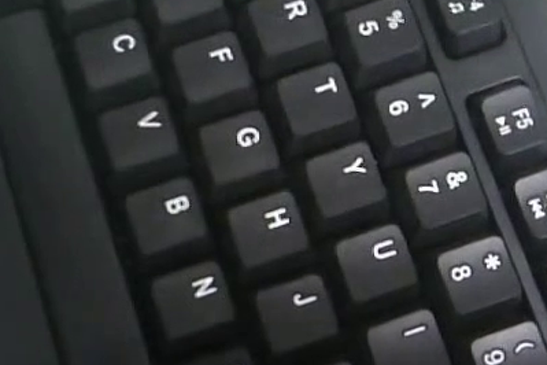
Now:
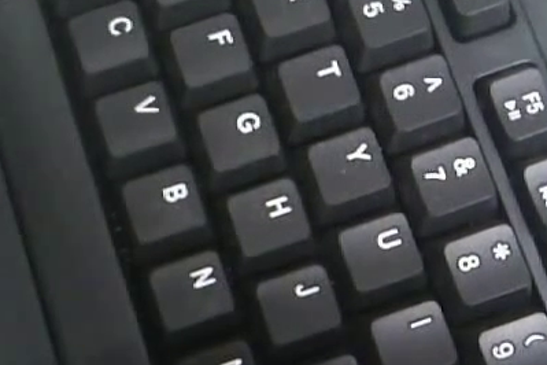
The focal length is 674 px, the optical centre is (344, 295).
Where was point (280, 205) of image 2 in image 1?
[278, 216]
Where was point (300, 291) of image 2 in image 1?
[298, 300]
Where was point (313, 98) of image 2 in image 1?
[310, 113]
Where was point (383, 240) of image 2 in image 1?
[378, 251]
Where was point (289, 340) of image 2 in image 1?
[288, 348]
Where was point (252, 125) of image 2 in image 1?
[252, 139]
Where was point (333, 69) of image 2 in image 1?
[330, 85]
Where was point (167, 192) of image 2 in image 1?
[170, 204]
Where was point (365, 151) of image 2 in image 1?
[361, 165]
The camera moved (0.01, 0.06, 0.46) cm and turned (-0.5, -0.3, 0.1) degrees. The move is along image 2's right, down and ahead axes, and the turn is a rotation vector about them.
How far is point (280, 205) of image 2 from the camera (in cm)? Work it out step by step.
Match in image 1: (278, 216)
Lens distortion: small
Without the rotation = (278, 216) rotated by (0.5, 0.3, -0.1) degrees = (281, 210)
Shift in y = 210 − 205 = 5 px, too small to triangulate
Estimated depth ≈ 13.7 cm
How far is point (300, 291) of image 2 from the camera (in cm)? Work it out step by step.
Match in image 1: (298, 300)
Lens distortion: small
Without the rotation = (298, 300) rotated by (0.5, 0.3, -0.1) degrees = (302, 294)
Shift in y = 294 − 291 = 3 px, too small to triangulate
Estimated depth ≈ 13.4 cm
